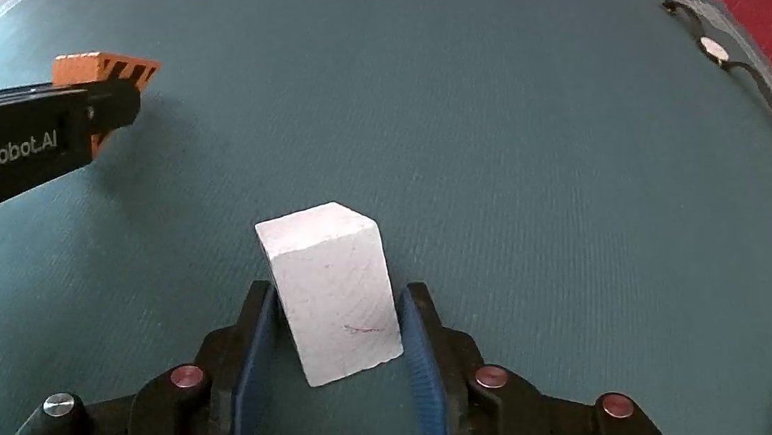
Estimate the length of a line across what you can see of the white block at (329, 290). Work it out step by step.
Physical size ≈ 2.9 cm
Opposite edges: (282, 307), (388, 271)
Size in pixels = √((388 − 282)² + (307 − 271)²) = 112 px
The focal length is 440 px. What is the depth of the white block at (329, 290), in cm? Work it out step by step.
Distance from the camera = focal length × physical size ÷ size in pixels = 440 × 2.9 ÷ 112 = 11.4 cm
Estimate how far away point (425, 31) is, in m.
0.23
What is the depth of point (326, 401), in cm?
10.9
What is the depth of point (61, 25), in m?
0.25
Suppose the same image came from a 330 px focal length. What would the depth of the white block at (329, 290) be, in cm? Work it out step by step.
Distance from the camera = focal length × physical size ÷ size in pixels = 330 × 2.9 ÷ 112 = 8.5 cm
